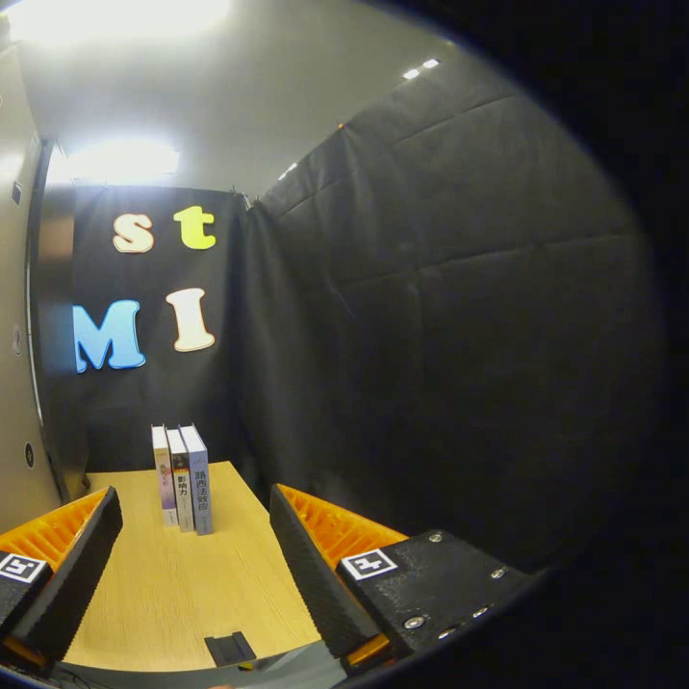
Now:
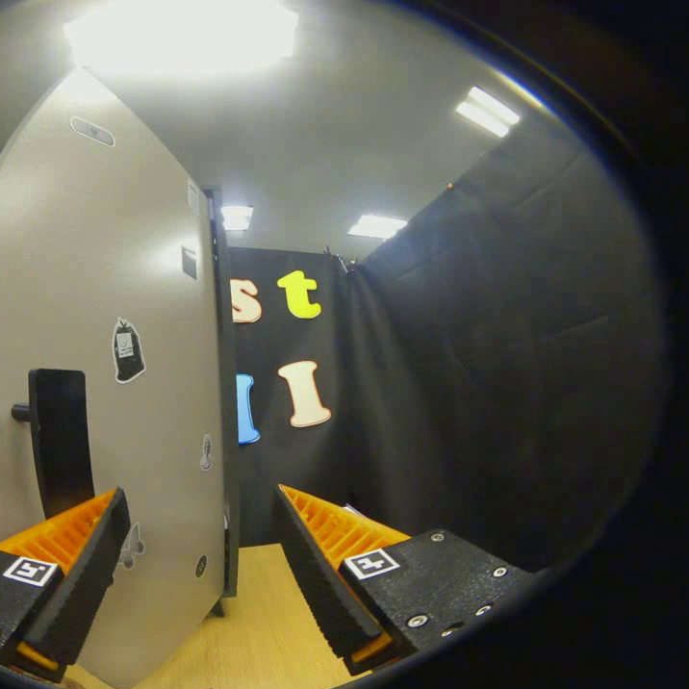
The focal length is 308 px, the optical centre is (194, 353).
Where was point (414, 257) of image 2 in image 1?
[301, 192]
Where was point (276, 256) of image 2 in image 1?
[177, 193]
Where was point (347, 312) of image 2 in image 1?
[243, 244]
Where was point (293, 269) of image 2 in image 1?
[191, 205]
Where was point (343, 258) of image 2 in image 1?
[247, 195]
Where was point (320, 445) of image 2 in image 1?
[204, 369]
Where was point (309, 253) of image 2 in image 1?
[213, 191]
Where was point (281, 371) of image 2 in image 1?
[168, 298]
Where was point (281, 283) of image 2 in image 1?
[177, 217]
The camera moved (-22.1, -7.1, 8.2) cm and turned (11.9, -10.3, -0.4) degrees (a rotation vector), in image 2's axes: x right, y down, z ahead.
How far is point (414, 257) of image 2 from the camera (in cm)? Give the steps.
Same point in image 1: (301, 192)
Lens distortion: too large to triangulate
Depth ≈ 82.1 cm
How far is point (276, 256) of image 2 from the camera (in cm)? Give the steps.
Same point in image 1: (177, 193)
Lens distortion: too large to triangulate
Depth ≈ 136.5 cm
